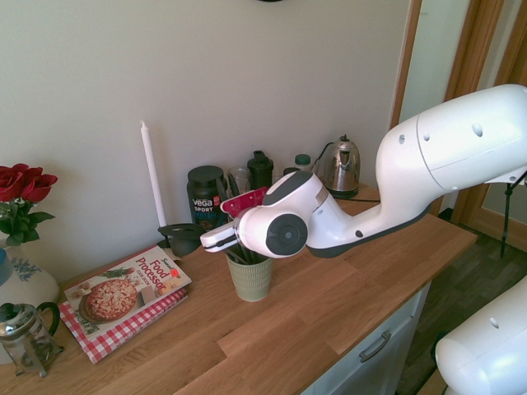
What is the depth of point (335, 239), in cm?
59.3
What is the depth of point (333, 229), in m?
0.593
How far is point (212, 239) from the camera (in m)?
0.661
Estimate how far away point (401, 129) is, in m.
0.444
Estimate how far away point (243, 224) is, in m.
0.622
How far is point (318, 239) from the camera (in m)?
0.597
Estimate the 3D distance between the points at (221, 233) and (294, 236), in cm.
19.4
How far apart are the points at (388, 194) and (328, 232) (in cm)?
14.1
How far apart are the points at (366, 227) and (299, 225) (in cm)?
12.0
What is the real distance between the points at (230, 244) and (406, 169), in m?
0.375
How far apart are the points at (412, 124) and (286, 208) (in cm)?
22.5
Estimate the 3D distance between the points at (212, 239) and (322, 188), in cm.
24.3
